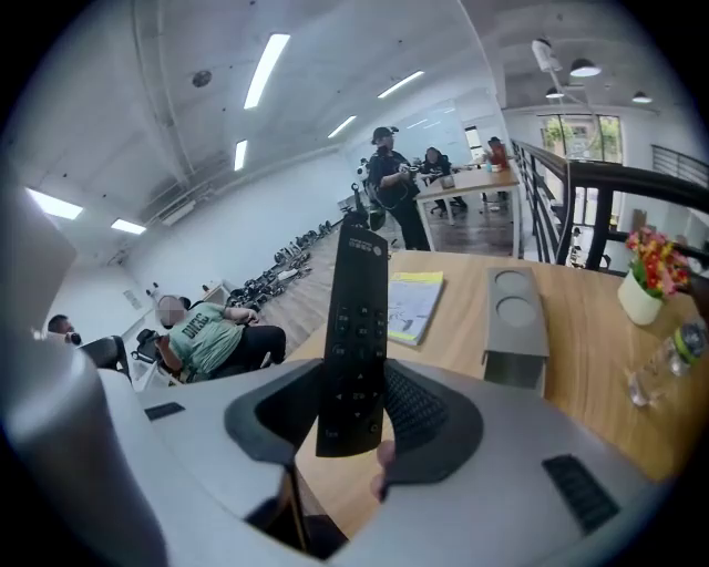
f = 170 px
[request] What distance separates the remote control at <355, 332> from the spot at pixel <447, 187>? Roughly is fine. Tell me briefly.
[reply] Approximately 181 centimeters.
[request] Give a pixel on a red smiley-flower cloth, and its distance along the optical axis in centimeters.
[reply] There isn't a red smiley-flower cloth in this view.
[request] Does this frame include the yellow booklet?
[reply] Yep.
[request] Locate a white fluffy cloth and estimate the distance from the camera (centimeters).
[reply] I'd need a view that shows the white fluffy cloth, and this one doesn't.
